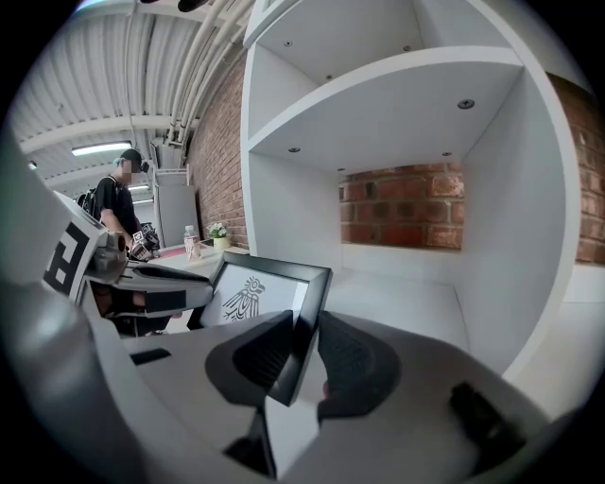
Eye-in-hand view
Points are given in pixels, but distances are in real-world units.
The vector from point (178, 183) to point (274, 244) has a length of 298.2 centimeters.
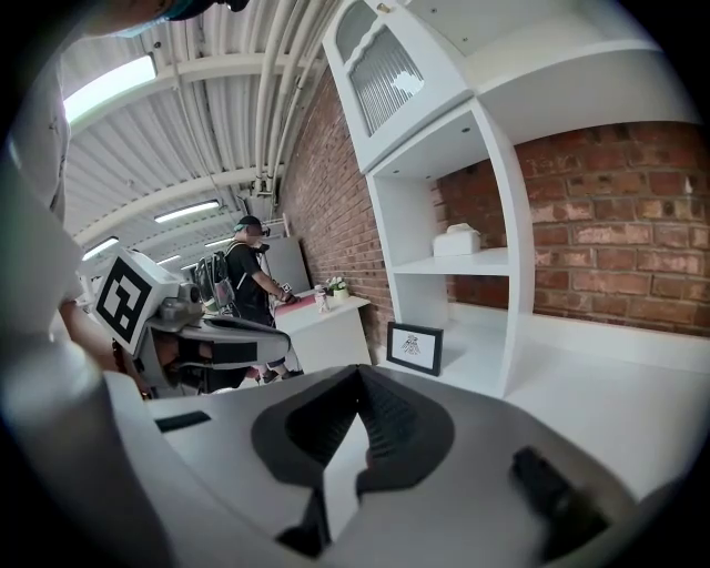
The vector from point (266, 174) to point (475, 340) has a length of 310.0 centimeters.
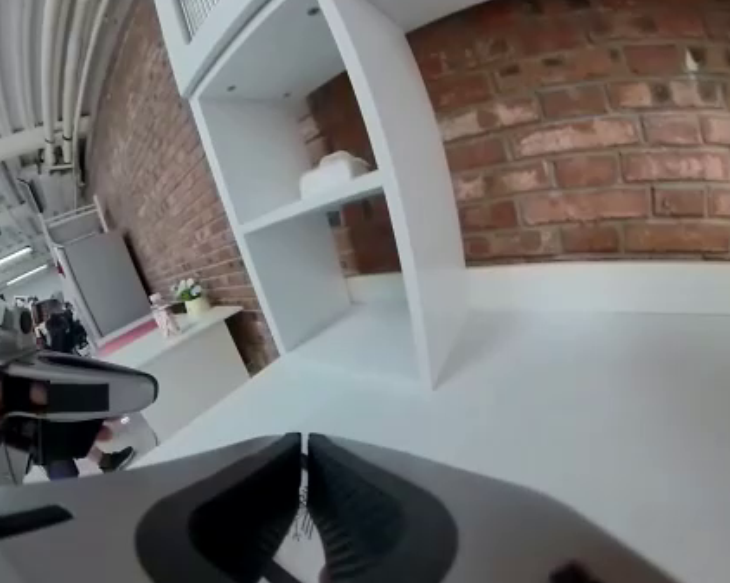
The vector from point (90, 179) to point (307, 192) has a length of 343.4 centimeters.
